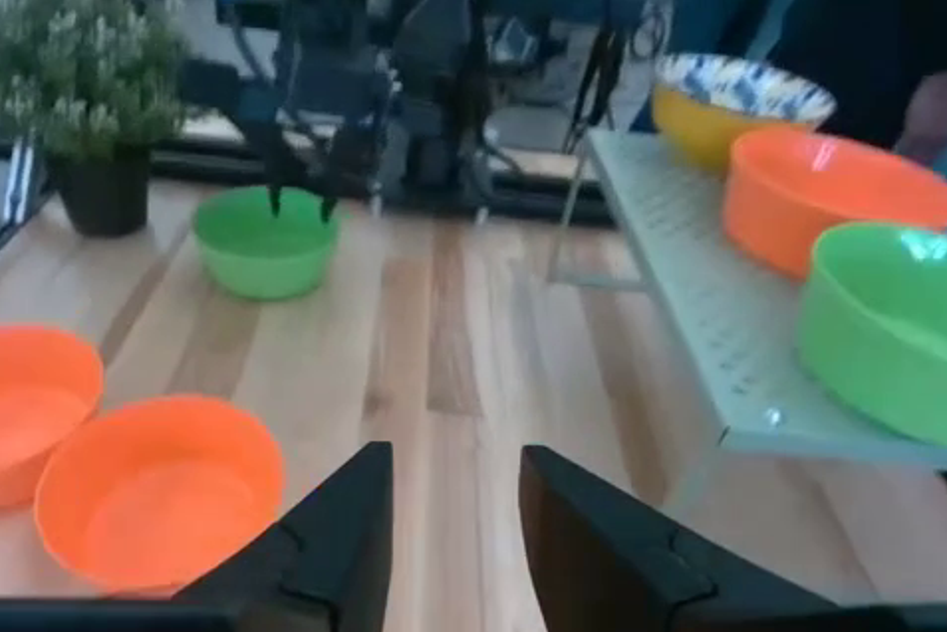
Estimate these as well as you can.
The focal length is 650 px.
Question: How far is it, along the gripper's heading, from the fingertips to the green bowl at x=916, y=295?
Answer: About 0.211 m.

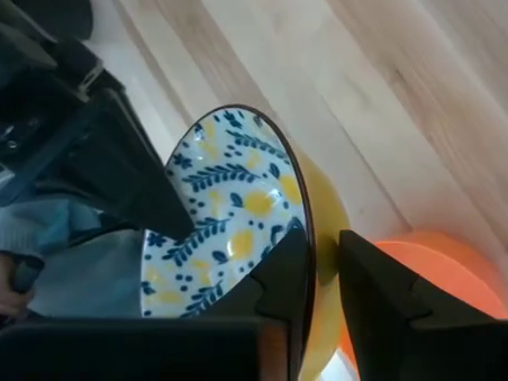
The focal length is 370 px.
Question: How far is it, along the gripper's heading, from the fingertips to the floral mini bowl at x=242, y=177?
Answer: About 0.053 m.

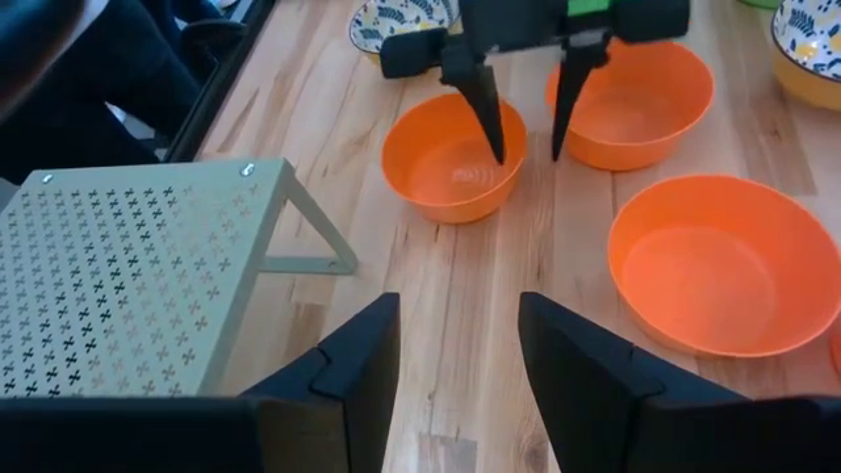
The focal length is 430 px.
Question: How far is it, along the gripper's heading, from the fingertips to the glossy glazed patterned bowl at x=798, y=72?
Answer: About 0.218 m.

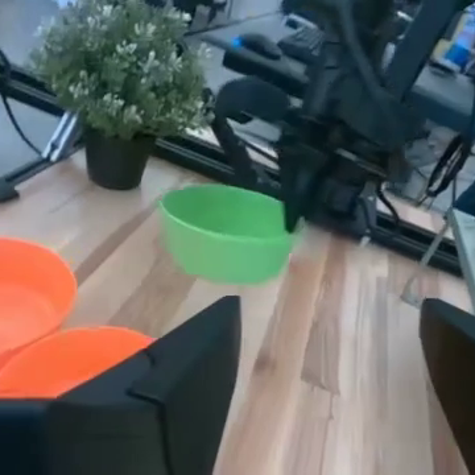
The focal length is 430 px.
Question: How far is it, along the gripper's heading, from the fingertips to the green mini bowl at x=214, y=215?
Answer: About 0.417 m.

